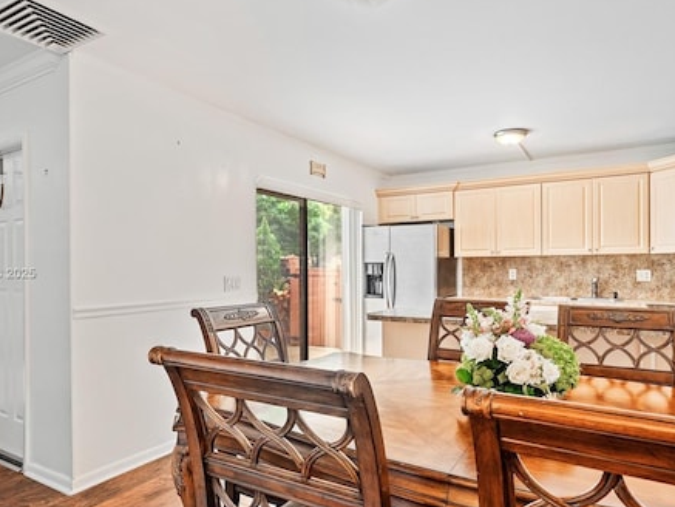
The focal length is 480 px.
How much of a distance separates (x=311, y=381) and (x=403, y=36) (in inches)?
86.6

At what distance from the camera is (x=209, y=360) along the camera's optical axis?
92 centimetres

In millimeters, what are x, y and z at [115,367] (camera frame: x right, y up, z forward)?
(-1323, -678, 2783)

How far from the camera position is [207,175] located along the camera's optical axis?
3.45m

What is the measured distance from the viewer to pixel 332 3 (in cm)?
219

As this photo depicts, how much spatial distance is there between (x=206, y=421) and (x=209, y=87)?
259 centimetres

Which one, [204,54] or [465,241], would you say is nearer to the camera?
[204,54]

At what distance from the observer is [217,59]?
275 centimetres

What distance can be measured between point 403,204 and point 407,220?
7.3 inches

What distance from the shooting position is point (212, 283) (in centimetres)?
345

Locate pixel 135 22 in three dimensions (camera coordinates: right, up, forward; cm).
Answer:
(-98, 111, 234)

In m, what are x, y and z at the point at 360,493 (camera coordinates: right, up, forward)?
(0.04, -0.45, 0.87)

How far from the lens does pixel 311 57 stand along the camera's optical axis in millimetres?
2729

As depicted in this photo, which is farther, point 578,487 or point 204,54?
point 204,54

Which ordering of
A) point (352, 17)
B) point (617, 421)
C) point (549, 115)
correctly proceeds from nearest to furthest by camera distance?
point (617, 421) → point (352, 17) → point (549, 115)

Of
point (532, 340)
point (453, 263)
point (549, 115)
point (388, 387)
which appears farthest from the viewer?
point (453, 263)

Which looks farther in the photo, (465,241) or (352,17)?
(465,241)

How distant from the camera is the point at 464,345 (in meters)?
1.36

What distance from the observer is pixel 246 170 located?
3.78 m

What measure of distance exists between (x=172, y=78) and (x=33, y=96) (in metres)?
0.79

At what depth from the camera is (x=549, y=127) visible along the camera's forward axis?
411cm

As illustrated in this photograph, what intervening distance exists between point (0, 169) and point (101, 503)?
7.24 feet

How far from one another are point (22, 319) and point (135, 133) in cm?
134
